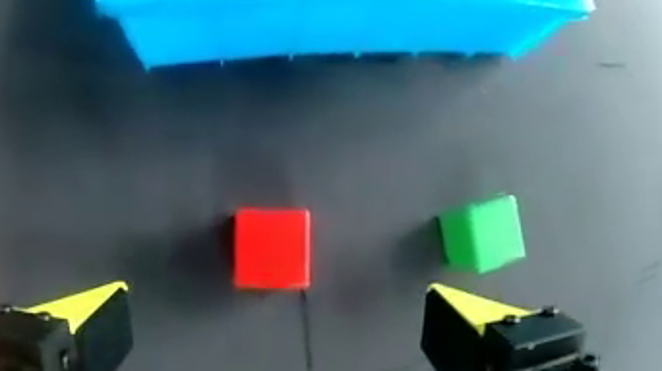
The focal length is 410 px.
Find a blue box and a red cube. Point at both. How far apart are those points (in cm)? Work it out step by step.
Blue box: pixel (159, 20), depth ≈ 15.0 cm
Red cube: pixel (273, 246), depth ≈ 15.5 cm
Gap in the image plane ≈ 9.9 cm
Depth gap = 15.5 - 15.0 = 0.5 cm
Total distance = √(gap in the image plane² + depth gap²) = √(9.9² + 0.5²) = 9.9 cm
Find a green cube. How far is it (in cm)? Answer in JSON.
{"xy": [484, 234], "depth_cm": 16.2}
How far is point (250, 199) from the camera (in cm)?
18.7
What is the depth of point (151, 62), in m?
0.189
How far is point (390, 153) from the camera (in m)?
0.197
